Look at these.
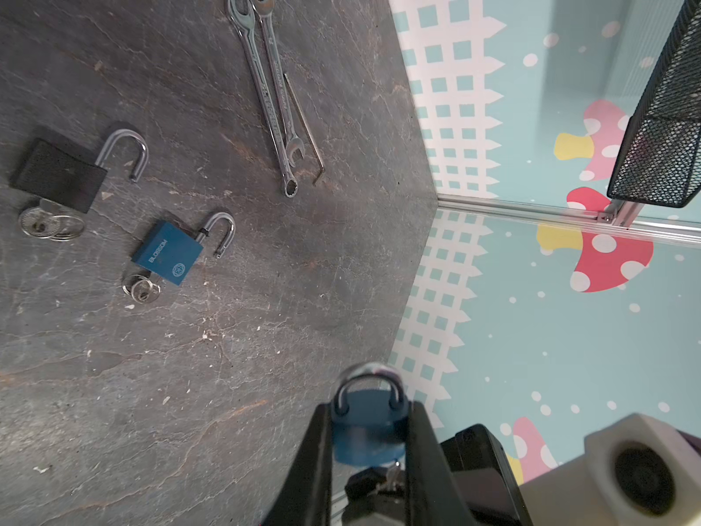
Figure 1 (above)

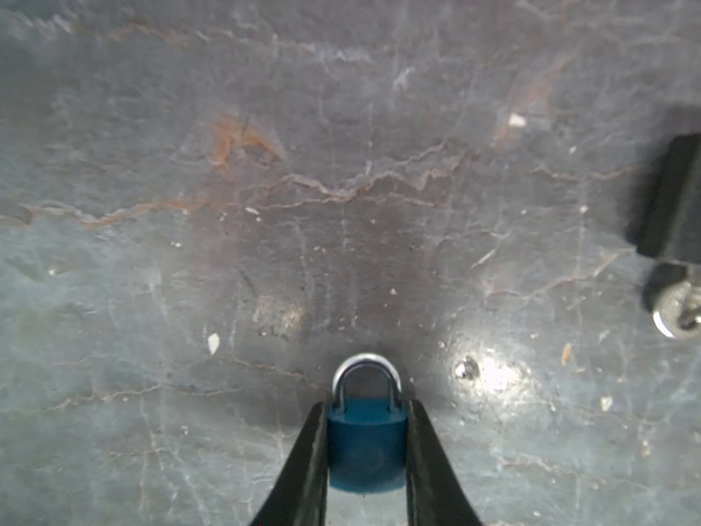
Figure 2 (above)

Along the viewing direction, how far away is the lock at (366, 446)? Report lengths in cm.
I'd say 8.5 cm.
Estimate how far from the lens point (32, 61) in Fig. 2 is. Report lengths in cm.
About 8.1 cm.
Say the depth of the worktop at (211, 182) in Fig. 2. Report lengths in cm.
The camera is 8.5 cm from the worktop at (211, 182) in Fig. 2.
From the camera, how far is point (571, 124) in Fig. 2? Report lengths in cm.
It's about 7.2 cm away.
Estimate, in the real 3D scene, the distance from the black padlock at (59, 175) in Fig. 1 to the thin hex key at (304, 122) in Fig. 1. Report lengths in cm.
Straight line: 21.8 cm.
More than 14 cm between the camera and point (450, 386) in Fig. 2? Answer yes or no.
no
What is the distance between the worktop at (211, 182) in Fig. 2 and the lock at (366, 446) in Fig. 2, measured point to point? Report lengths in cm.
approx 8.3 cm
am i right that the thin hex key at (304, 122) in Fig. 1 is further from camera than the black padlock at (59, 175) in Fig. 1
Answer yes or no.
yes
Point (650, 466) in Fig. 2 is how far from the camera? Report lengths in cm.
9.4 cm from the camera.
